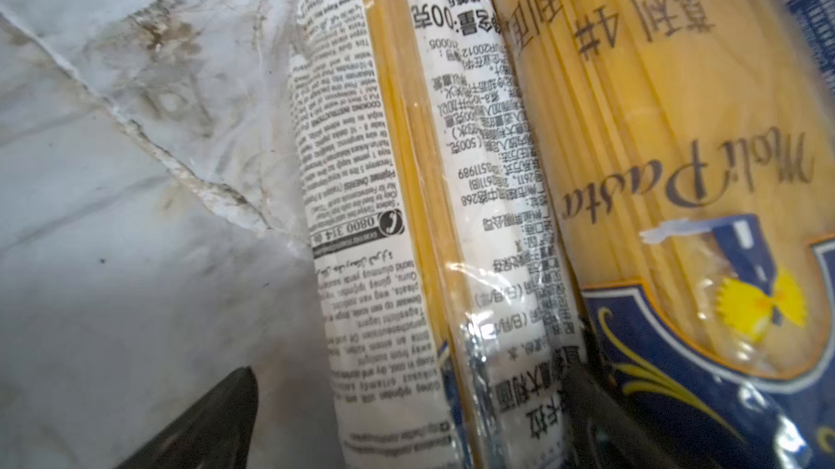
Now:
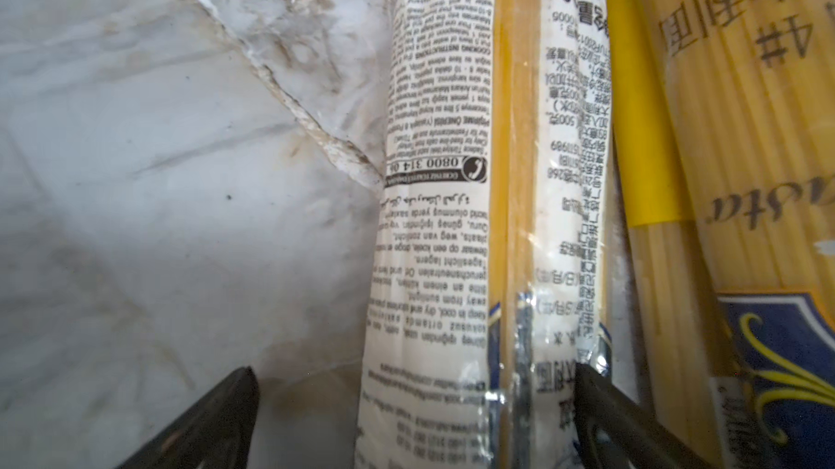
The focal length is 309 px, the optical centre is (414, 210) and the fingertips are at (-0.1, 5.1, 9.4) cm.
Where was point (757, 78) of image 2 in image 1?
[582, 71]
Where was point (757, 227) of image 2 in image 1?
[597, 220]
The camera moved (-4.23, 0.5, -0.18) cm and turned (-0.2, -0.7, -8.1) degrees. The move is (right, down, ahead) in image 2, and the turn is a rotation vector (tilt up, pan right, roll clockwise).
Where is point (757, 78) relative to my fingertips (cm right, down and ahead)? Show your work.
In image 1: (582, 71)
Lens distortion: small
Without the rotation = (582, 71) rotated by (0.2, 0.7, 8.1) degrees = (605, 94)
Shift in x = 605 - 757 = -152 px
Pixels from centre = 605 - 414 = 191 px
Depth = (focal length * move right - pixels from centre * move ahead) / shift = (309 * (-4.23) - 191 * (-0.18)) / (-152) = (-1307.07 - (-34.38)) / (-152) = -1272.69 / (-152) = 8.4 cm
Right of the camera ≈ 9.4 cm
Down from the camera ≈ -3.4 cm
Offset = (right, down, depth) - fingertips = (9.4, -3.4, 8.4) - (-0.1, 5.1, 9.4) = (9.5, -8.5, -1.0) cm
Between the fingers? no
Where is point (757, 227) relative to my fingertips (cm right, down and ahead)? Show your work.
In image 1: (597, 220)
Lens distortion: small
Without the rotation = (597, 220) rotated by (0.2, 0.7, 8.1) degrees = (599, 245)
Shift in x = 599 - 757 = -158 px
Pixels from centre = 599 - 414 = 185 px
Depth = (focal length * move right - pixels from centre * move ahead) / shift = (309 * (-4.23) - 185 * (-0.18)) / (-158) = (-1307.07 - (-33.3)) / (-158) = -1273.77 / (-158) = 8.1 cm
Right of the camera = (x - centre x) * depth / focal length = (757 - 414) * 8.1 / 309 = 9.0 cm
Down from the camera = (y - centre y) * depth / focal length = (227 - 210) * 8.1 / 309 = 0.4 cm
Offset = (right, down, depth) - fingertips = (9.0, 0.4, 8.1) - (-0.1, 5.1, 9.4) = (9.1, -4.7, -1.3) cm
Between the fingers? no
